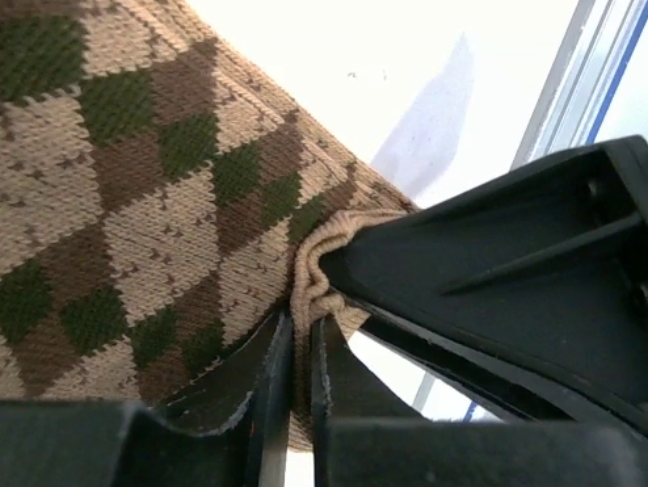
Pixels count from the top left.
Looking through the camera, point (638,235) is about 12 centimetres away.
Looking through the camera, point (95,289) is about 10 centimetres away.
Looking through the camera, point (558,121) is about 25 centimetres away.
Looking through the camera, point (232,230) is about 12 centimetres away.
